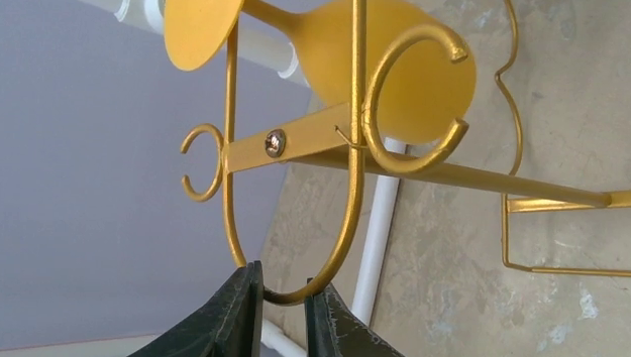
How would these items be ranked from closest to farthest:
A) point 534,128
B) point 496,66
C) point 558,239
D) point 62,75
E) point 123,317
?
point 558,239, point 534,128, point 496,66, point 62,75, point 123,317

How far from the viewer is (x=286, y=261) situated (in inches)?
26.63

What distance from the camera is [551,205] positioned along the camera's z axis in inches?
15.20

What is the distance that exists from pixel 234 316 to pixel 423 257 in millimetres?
420

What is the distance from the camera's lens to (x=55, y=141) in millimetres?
504

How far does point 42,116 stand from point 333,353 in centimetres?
52.9

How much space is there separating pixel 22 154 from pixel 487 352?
0.549 m

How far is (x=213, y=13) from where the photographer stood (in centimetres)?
18.2

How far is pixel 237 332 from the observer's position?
8.8cm

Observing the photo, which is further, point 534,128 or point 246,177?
point 246,177

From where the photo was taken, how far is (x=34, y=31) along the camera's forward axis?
0.458 meters

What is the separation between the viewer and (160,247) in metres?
0.631

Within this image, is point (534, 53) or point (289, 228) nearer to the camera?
point (534, 53)

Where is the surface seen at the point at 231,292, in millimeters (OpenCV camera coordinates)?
(-22, 30, 112)

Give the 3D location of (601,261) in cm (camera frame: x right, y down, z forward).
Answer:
(23.6, 6.9, 35.5)

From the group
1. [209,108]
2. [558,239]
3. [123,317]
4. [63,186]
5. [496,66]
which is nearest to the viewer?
[558,239]

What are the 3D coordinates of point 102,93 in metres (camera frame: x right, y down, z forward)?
(-0.252, -0.100, 0.514)

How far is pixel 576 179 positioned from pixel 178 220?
0.502 metres

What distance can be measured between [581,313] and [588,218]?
0.265 feet

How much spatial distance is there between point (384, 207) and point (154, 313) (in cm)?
41.0

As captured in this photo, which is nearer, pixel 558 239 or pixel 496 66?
pixel 558 239

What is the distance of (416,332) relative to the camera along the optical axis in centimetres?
48.2

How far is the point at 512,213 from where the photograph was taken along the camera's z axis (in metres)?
0.416
